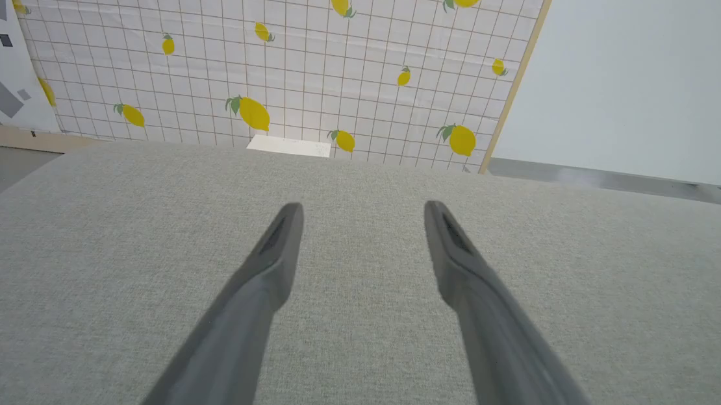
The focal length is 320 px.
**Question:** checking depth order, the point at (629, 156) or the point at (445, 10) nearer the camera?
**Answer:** The point at (445, 10)

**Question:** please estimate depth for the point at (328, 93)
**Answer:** About 83.7cm

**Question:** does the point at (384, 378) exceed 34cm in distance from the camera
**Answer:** No

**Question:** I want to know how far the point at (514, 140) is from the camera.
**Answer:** About 113.3cm

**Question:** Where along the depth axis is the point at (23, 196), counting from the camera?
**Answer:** About 28.7cm

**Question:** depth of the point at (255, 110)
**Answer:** About 86.0cm

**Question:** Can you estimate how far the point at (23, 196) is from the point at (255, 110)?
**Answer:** About 62.8cm

